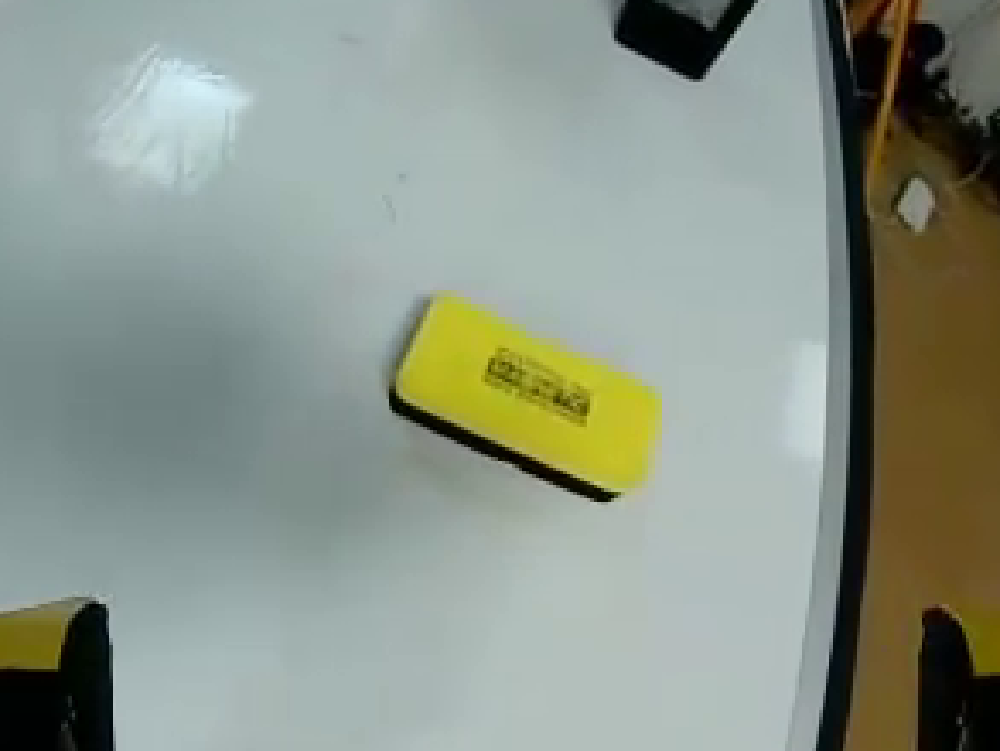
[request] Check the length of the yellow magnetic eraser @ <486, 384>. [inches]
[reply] I'd guess 4.3 inches.
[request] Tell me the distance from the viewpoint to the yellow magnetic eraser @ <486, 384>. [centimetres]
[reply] Around 28.9 centimetres.
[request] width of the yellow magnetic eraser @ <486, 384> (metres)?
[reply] 0.052 metres
